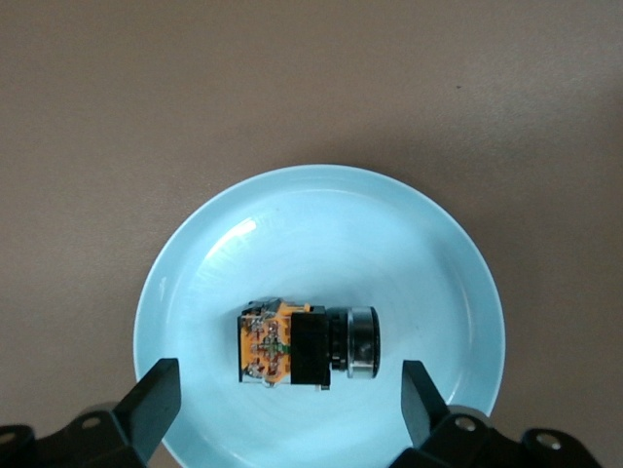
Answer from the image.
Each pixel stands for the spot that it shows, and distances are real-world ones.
Query: dist the spot at pixel 28,449 to the spot at pixel 220,62?
Result: About 0.175 m.
Query: From where this photo was taken, how far away is the spot at pixel 344,246?
Result: 0.196 m or so.
Query: Guess how far the spot at pixel 28,449 is from the lens.
Result: I'd say 0.097 m.
Query: What's the 3D distance the spot at pixel 344,246 to the spot at pixel 494,164?
Result: It comes to 0.092 m.
Query: From where this photo was taken, how far away is the spot at pixel 494,164?
Result: Estimated at 0.201 m.
Query: camera to the spot at pixel 397,299 distance pls
Result: Approximately 0.200 m.
